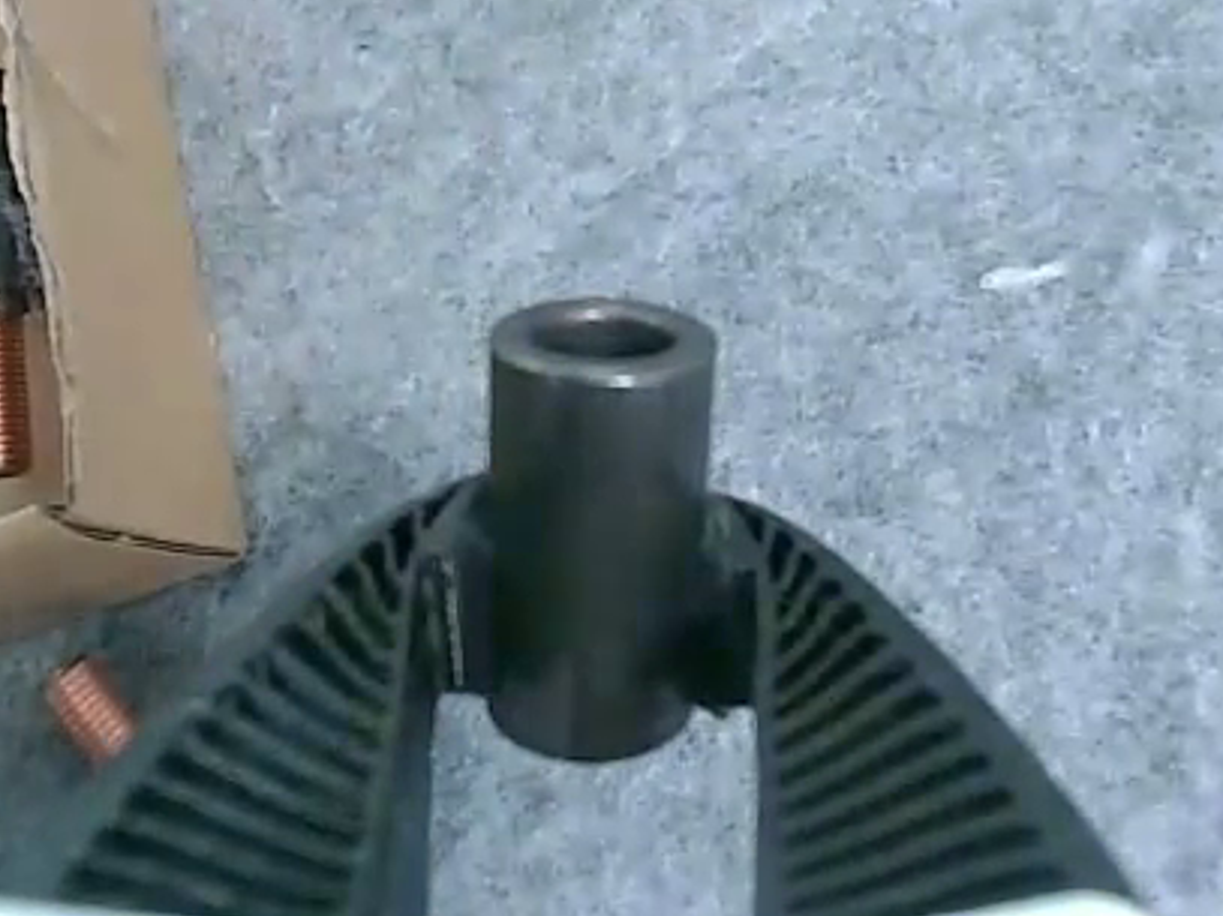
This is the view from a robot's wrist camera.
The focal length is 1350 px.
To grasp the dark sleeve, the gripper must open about 1.8 cm.
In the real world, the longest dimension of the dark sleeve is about 4.1 cm.
